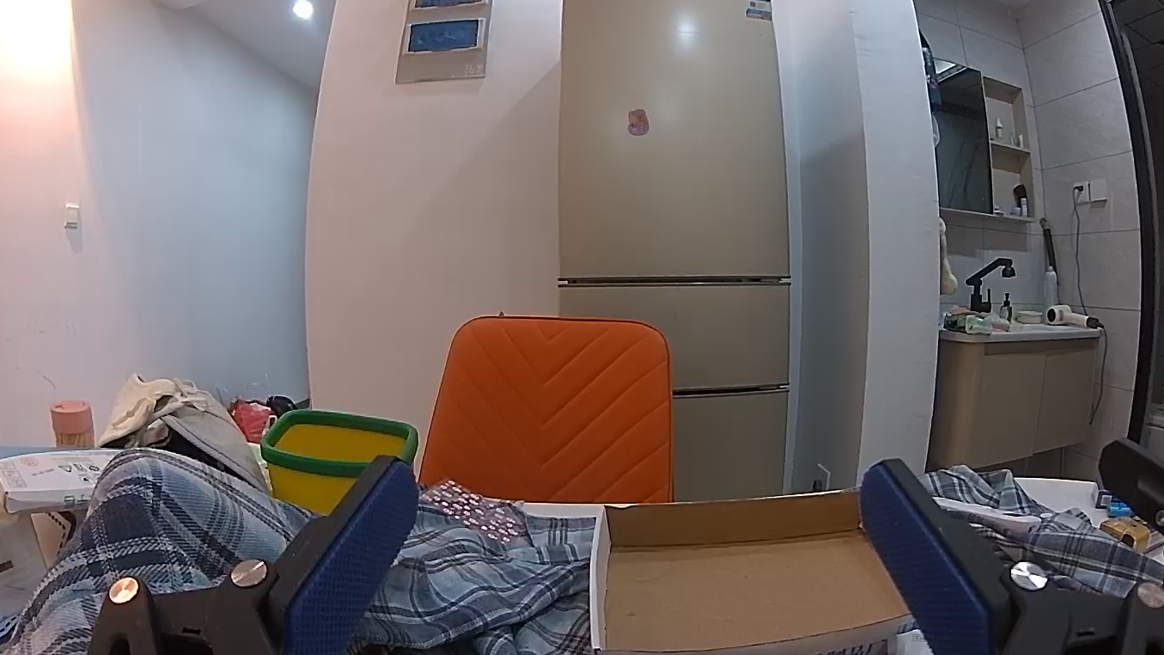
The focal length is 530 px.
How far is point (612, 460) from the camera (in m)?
0.684
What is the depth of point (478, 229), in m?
1.615
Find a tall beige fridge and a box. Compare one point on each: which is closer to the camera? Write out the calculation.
Tall beige fridge: pixel (672, 127), depth ≈ 113.8 cm
Box: pixel (701, 592), depth ≈ 34.3 cm
Comparison: 34.3 < 113.8
Answer: box
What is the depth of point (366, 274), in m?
1.592
